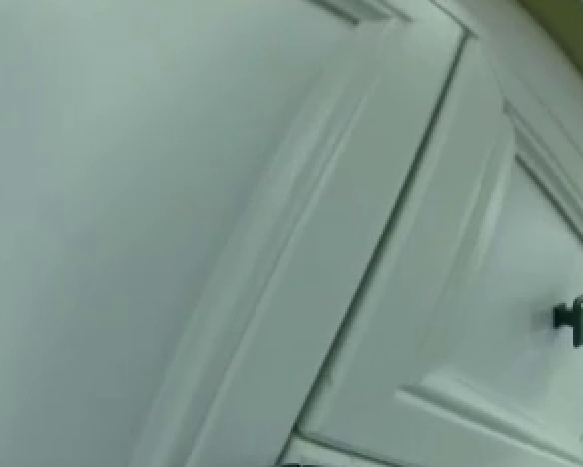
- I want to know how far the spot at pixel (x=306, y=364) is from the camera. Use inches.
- The depth is 3.9 in.
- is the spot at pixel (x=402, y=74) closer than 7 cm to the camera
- nope
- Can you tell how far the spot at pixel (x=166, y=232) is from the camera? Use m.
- Roughly 0.101 m.
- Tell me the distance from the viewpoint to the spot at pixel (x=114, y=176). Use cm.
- Estimated at 10.0 cm.
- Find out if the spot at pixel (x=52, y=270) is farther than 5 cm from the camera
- yep
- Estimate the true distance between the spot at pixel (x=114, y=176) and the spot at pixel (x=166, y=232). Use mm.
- Just about 28 mm.
